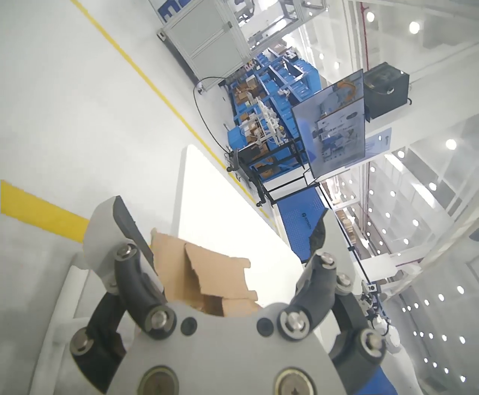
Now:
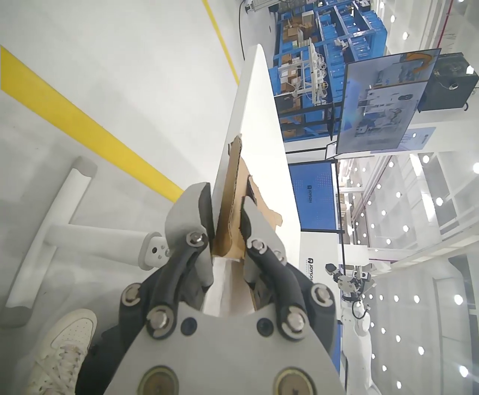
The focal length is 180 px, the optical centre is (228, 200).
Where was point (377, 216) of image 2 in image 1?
[384, 220]
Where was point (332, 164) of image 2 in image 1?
[316, 187]
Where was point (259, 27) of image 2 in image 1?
[214, 101]
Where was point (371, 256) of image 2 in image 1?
[396, 262]
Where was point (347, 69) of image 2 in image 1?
[293, 112]
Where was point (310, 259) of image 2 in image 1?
hidden
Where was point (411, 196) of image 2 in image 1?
[405, 190]
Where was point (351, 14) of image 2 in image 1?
[285, 67]
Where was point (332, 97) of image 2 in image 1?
[291, 135]
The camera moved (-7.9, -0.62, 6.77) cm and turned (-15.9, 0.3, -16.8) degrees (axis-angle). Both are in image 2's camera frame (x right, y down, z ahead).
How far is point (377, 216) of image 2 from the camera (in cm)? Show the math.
In image 1: (384, 220)
Lens distortion: too large to triangulate
Estimated depth ≈ 546.9 cm
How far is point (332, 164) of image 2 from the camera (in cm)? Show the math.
In image 1: (316, 187)
Lens distortion: small
With the camera's turn undone = (316, 187) rotated by (15.9, -0.3, 16.8) degrees = (326, 163)
Parallax in x = 326 − 332 = -6 px, too small to triangulate
Estimated depth ≈ 375.0 cm
